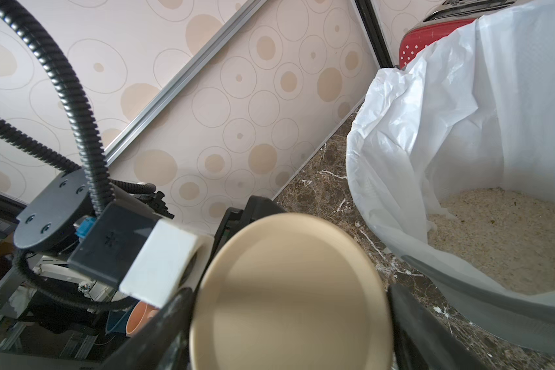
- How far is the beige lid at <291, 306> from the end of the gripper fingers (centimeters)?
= 0.9
